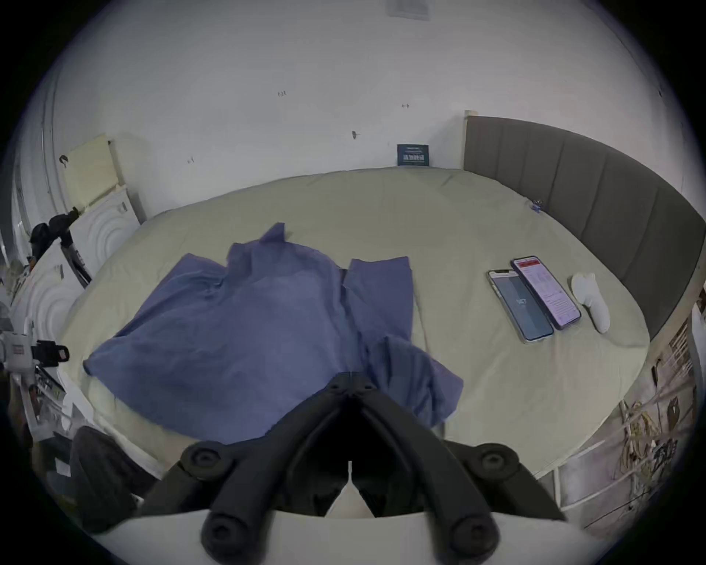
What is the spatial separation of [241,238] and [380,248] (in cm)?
34.8

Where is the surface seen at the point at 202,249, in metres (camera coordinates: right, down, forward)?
(-0.399, -0.089, 0.459)

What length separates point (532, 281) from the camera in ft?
0.924

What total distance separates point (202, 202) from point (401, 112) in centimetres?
118.4

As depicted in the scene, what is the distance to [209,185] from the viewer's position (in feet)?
3.198

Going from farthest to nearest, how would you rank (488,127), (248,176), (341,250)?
(248,176) → (488,127) → (341,250)

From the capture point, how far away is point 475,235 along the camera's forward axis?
0.394 m

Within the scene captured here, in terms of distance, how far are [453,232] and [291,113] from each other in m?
0.980

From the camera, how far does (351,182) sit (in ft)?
2.453

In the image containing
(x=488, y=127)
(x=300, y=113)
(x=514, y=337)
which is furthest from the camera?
(x=300, y=113)

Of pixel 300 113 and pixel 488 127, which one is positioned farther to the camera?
pixel 300 113

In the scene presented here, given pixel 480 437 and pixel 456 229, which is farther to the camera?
pixel 456 229

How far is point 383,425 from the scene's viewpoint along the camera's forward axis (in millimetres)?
64

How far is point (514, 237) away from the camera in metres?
0.374

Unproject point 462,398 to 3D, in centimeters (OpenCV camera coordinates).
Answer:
(11.7, 12.4, 18.3)

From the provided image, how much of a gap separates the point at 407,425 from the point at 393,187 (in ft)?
2.348

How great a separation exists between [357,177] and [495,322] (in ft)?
2.524

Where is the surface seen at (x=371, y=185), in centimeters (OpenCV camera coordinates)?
(6.7, -35.1, 69.9)

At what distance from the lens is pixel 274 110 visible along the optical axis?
30.11 inches

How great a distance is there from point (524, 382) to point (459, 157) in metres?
1.199

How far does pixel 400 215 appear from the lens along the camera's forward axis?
1.587 ft

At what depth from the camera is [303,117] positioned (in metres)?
0.812
